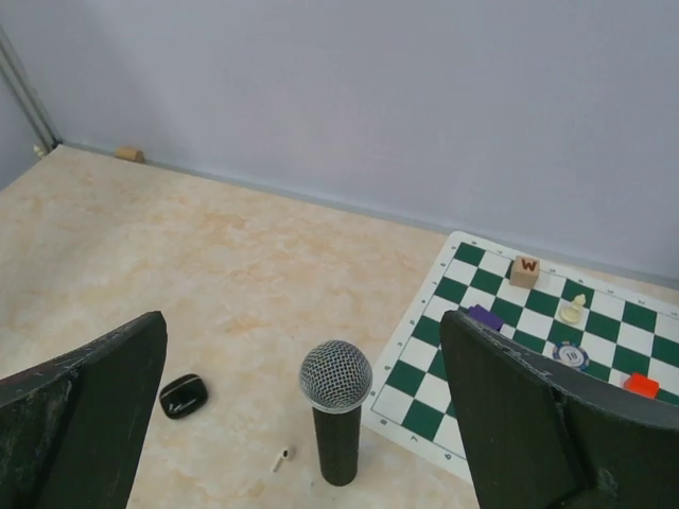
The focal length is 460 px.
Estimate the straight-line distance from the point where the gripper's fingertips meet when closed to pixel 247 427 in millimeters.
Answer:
412

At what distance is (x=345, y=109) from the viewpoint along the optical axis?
2.127 feet

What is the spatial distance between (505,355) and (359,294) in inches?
20.81

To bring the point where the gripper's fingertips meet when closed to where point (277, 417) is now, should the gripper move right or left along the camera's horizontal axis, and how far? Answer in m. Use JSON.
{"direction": "left", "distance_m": 0.059}

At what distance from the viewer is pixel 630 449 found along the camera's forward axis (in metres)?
0.064

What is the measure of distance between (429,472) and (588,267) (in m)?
0.389

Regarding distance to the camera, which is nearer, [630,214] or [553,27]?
[553,27]

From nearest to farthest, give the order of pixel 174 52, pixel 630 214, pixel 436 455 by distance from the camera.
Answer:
1. pixel 436 455
2. pixel 630 214
3. pixel 174 52

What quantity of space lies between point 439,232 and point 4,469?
0.680 meters

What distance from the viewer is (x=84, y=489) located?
91mm

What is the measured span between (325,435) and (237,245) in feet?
1.284

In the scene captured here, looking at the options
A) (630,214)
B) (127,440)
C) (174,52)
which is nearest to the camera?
(127,440)

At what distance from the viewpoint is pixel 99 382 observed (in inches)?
3.85

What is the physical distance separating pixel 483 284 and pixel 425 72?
11.35 inches

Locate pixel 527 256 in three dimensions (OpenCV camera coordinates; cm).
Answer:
(26.7, 0.2, 66.7)

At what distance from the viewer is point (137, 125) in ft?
2.707

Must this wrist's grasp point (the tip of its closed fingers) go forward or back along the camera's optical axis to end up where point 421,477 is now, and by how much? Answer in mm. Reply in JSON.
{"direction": "forward", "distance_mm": 325}

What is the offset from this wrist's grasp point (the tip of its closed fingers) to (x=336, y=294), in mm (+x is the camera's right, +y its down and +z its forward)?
(7, 33, 485)

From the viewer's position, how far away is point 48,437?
7.8 centimetres

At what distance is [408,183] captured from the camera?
0.699 meters

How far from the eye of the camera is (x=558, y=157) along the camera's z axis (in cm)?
58.8

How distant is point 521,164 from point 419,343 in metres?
0.269

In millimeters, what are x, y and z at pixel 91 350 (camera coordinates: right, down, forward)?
(-57, 22, 102)

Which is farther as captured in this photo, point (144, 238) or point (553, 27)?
point (144, 238)

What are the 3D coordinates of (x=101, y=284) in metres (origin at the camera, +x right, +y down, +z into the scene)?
(-0.350, 0.044, 0.653)

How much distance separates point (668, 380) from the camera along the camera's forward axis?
540 mm

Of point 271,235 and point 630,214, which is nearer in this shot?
point 630,214
